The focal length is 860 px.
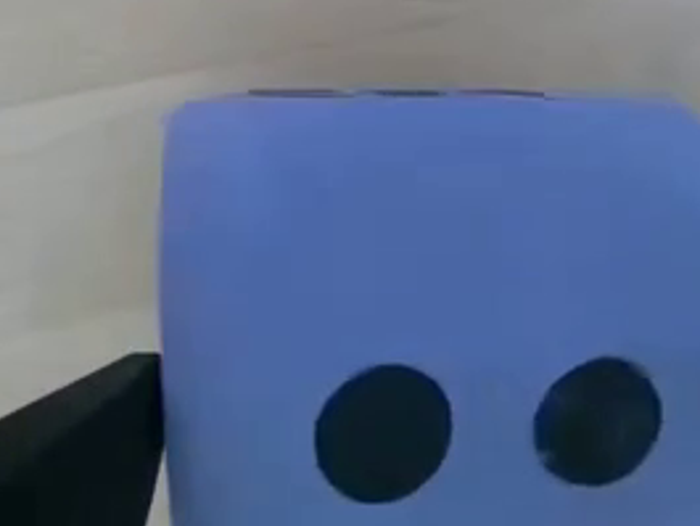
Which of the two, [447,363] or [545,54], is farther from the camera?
[545,54]

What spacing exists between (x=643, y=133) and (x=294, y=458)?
0.055 meters

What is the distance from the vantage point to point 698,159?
101 millimetres

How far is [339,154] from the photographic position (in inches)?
3.70

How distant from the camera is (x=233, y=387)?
0.314 feet

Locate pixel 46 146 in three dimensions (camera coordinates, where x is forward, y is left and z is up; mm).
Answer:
(174, 61, 24)

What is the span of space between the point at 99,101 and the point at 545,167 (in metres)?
0.106

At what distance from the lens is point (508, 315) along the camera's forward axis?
98mm

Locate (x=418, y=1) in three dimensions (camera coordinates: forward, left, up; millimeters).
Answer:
(167, -14, 52)

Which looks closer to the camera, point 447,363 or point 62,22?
point 447,363

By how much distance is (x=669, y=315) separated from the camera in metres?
0.100

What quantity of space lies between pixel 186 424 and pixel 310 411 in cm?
1.4

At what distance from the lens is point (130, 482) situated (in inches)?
3.78

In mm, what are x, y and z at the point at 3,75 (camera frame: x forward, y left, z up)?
(170, 68, 37)

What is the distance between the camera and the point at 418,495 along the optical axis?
99 millimetres

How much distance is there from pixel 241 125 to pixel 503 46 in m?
0.090

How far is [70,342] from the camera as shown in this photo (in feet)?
0.603

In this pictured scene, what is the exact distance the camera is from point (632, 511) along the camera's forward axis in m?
0.103

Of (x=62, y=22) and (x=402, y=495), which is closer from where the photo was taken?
(x=402, y=495)

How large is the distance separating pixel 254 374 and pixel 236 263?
0.041ft
